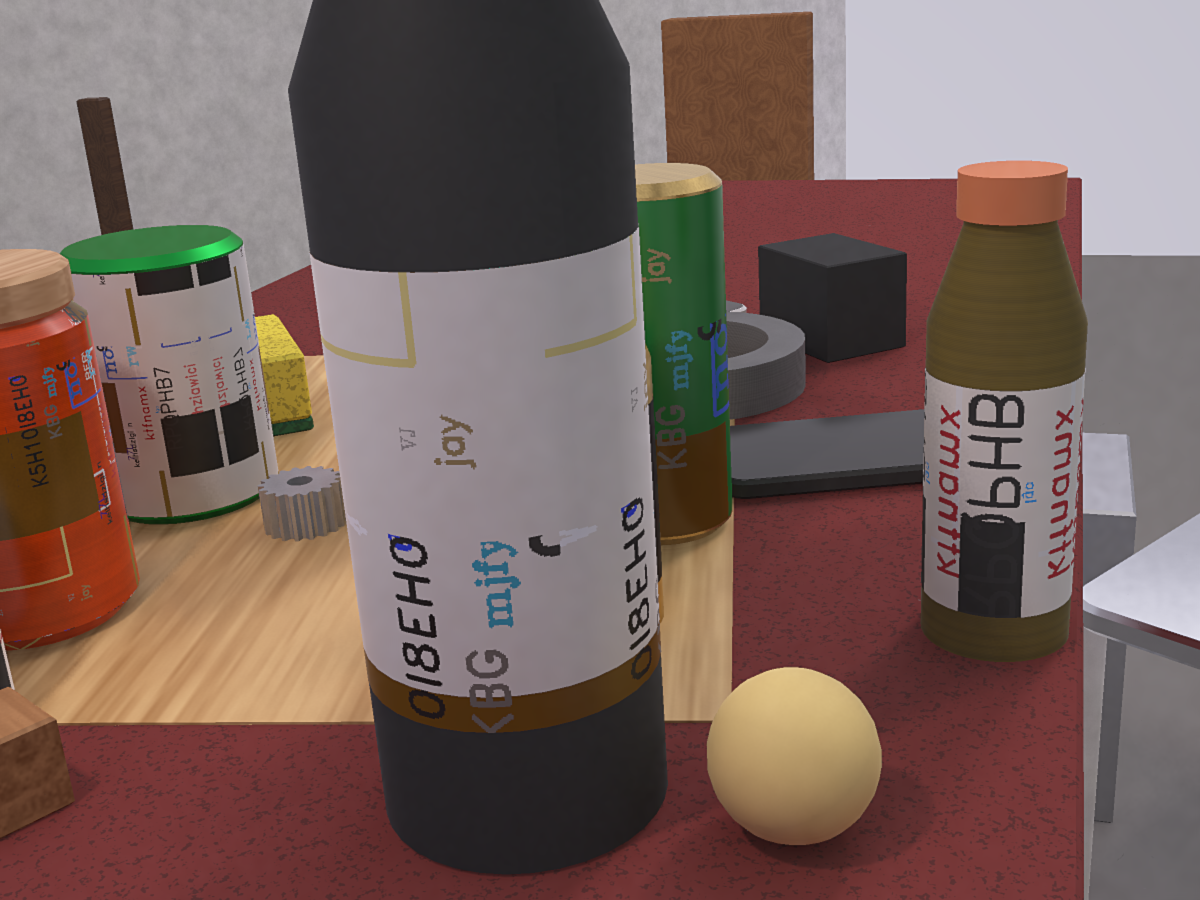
Input: camera to the gear at 302,503 distance pls
[A] 8 in [B] 5 in [C] 21 in [D] 13 in
Output: [C]
Input: How far back from the lens is the bottle at 1003,421?
[A] 66 in [B] 32 in [C] 135 in [D] 16 in
Output: [D]
Input: Kindly provide the distance between the bottle at 1003,421 and the can at 177,368.
[A] 12 in [B] 18 in
Output: [A]
Input: How far apart are the gear at 302,503 and the ball at 794,756 in real space, point to point?
[A] 17 in [B] 4 in [C] 11 in [D] 7 in
Output: [C]
Input: Is it the case that the ball at 794,756 lies farther from the camera than the surface at 1157,579?
[A] No [B] Yes
Output: [A]
Input: the depth at the can at 177,368?
[A] 31 in [B] 45 in [C] 21 in
Output: [C]
Input: Measured from the camera, is the surface at 341,424 farther than the surface at 1170,273?
[A] Yes [B] No
Output: [B]
Input: How far is the surface at 858,561 from me, looking through this camera?
[A] 28 in [B] 19 in [C] 60 in [D] 41 in
Output: [B]
